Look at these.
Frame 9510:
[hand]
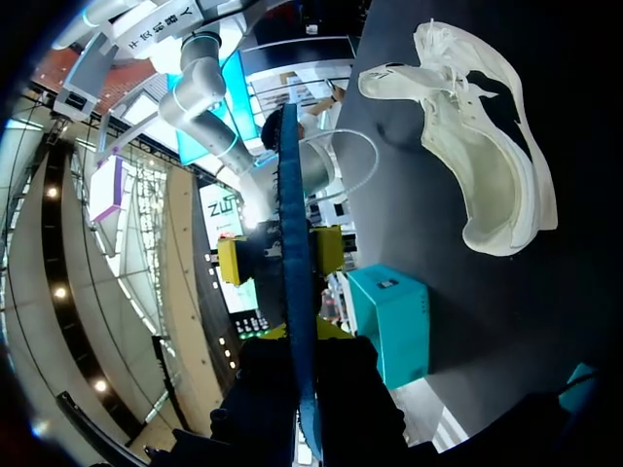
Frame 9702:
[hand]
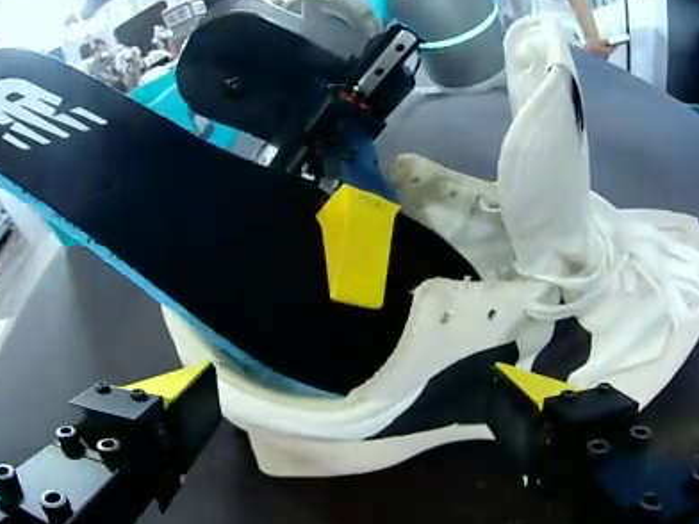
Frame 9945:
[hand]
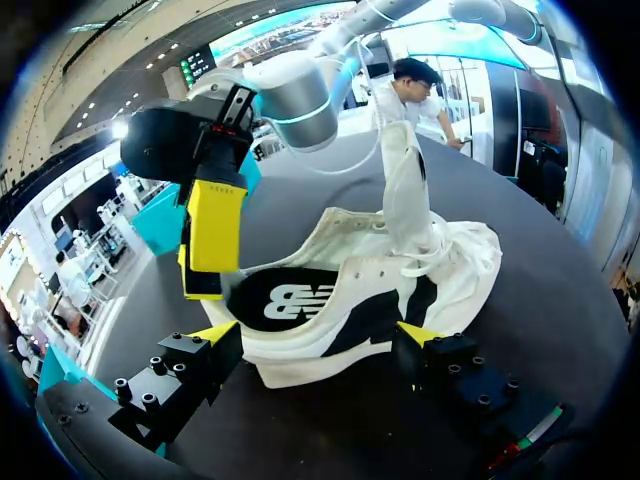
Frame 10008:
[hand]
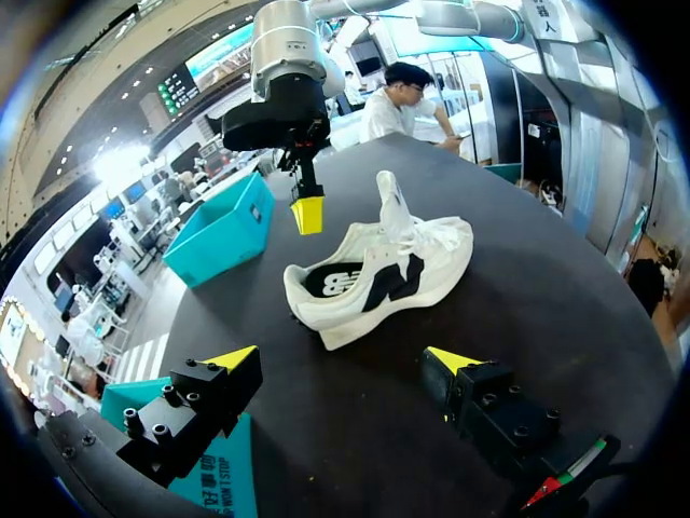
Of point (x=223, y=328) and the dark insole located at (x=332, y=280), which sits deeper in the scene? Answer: Point (x=223, y=328) sits farther back.
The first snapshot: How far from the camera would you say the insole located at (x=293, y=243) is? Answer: Maybe 0.07m.
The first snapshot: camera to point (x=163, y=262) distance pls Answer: Close to 4.58m.
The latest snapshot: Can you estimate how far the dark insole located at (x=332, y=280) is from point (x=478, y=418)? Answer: Somewhere around 0.25m.
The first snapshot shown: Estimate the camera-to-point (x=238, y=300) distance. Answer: It's about 6.67m away.
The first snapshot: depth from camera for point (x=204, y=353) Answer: About 4.75m from the camera.
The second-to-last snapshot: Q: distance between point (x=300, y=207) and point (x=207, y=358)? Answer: It's about 0.40m.
